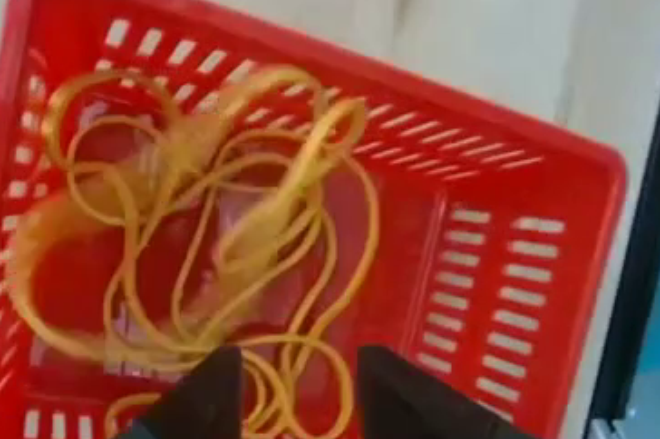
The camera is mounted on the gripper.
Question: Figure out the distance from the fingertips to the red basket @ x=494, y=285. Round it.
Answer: 4 inches.

